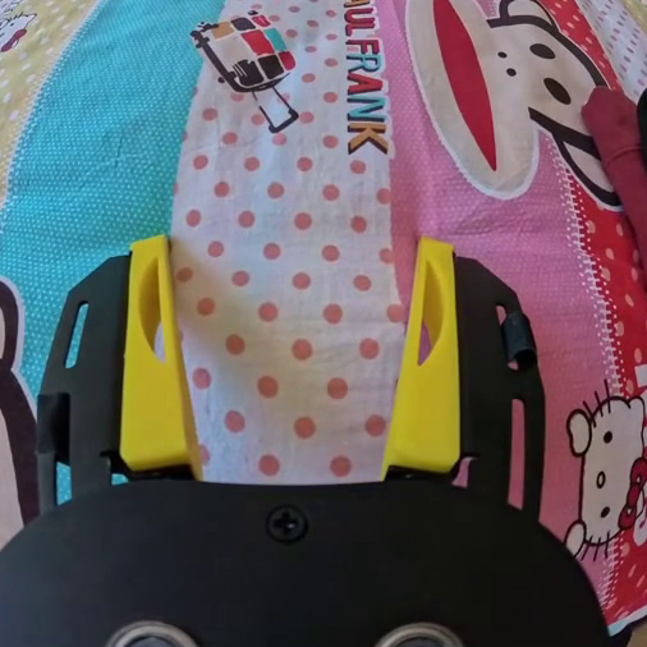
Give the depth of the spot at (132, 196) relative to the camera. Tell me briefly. About 0.138 m.
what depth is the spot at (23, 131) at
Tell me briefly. Close to 0.134 m.
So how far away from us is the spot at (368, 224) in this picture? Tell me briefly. Approximately 0.144 m.
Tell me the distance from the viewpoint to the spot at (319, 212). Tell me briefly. The spot at (319, 212) sits about 0.144 m away.
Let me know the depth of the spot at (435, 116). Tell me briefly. Roughly 0.155 m.
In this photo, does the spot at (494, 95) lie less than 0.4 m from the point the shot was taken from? Yes
